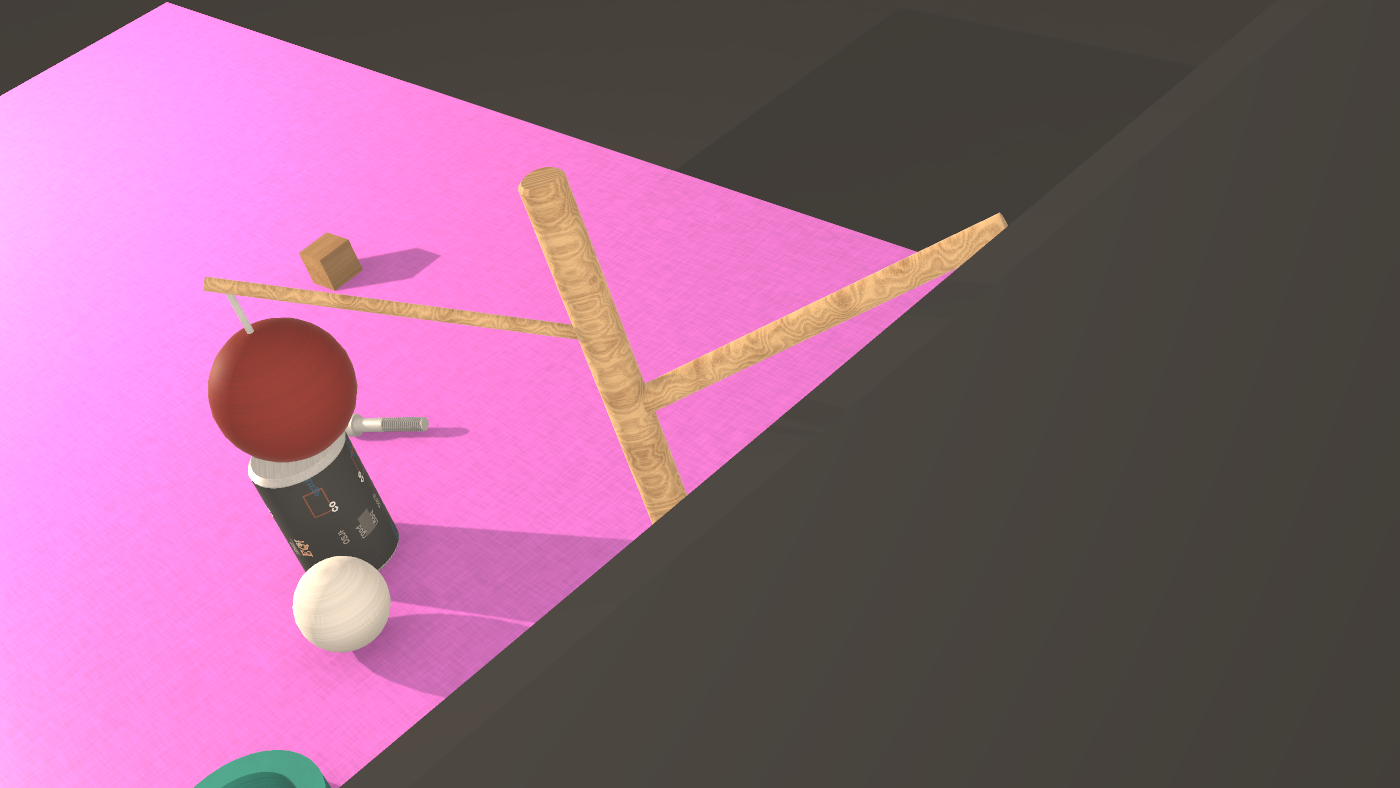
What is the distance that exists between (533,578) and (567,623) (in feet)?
2.048

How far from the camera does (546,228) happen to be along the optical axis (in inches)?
27.45

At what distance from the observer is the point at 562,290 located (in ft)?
2.360

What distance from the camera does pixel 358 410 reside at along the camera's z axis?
139.7cm

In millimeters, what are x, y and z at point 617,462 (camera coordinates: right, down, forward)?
(-62, 52, 1245)

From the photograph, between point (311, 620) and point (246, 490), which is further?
point (246, 490)

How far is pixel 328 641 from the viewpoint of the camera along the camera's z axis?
3.702ft

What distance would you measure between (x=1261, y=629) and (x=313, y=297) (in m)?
0.522

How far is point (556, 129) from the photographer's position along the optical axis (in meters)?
3.373

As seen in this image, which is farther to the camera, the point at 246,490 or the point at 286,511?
the point at 246,490

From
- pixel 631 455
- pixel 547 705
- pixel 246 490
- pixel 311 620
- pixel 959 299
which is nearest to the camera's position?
pixel 547 705

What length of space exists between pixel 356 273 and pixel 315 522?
1.500ft

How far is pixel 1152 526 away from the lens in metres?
0.771

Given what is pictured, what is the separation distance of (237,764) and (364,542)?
19.4cm

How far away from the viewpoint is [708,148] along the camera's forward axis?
123.48 inches

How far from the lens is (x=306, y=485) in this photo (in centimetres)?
115.6

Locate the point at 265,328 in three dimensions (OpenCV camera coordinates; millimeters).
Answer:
(-195, -29, 743)
